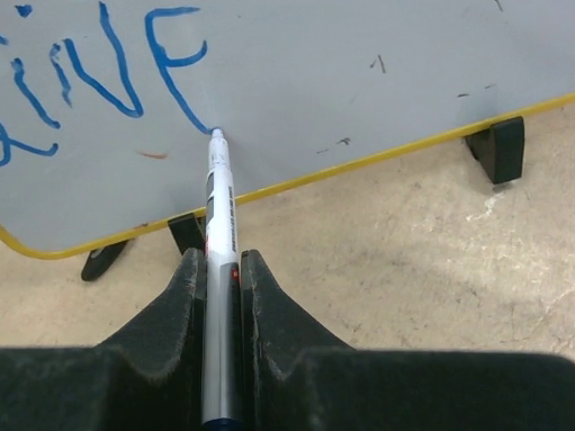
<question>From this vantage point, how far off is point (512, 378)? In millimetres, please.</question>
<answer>It's 36 mm away.</answer>
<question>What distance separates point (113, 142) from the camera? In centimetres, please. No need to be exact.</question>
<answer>That's 19 cm.</answer>
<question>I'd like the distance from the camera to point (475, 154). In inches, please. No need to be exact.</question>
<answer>10 in or so.</answer>
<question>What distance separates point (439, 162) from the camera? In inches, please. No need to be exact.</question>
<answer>About 10 in.</answer>
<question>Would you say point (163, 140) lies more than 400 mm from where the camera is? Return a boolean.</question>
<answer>False</answer>
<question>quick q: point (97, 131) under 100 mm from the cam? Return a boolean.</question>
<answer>False</answer>
